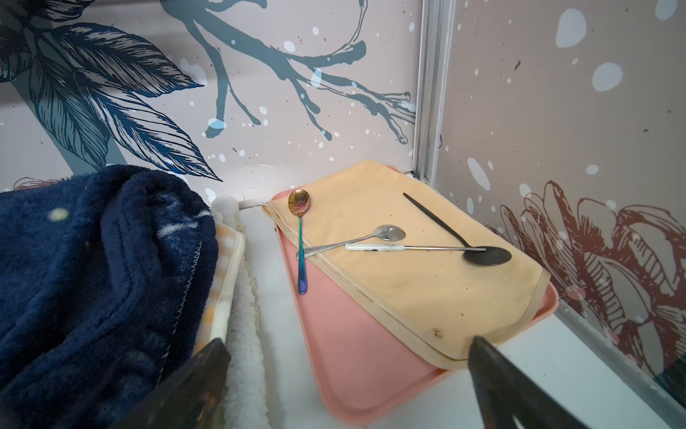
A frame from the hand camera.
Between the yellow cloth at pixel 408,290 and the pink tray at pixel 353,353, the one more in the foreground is the pink tray.
